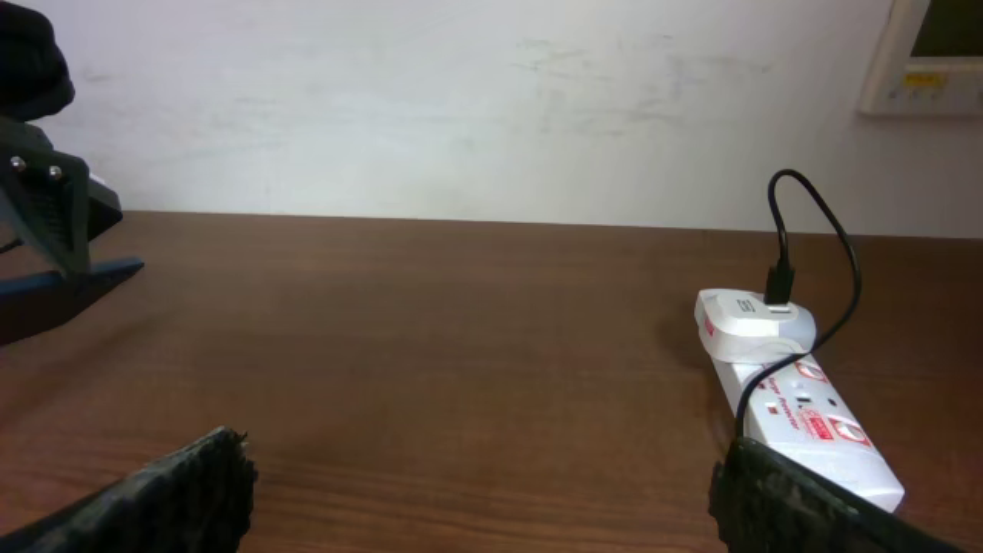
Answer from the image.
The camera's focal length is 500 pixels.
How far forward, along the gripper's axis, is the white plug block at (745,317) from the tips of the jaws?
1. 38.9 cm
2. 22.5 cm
2
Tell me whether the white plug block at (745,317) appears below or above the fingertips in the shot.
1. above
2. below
1
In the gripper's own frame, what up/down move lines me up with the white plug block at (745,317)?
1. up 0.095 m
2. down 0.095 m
2
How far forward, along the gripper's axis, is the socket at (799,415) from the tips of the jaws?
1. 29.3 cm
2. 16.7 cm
2
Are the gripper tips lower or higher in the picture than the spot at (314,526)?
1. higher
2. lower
1
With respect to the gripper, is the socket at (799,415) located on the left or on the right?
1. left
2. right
2
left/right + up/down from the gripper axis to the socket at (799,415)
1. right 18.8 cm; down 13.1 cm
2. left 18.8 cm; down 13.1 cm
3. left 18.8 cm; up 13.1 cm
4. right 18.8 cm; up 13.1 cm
1
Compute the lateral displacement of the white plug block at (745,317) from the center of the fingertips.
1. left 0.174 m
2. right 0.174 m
2
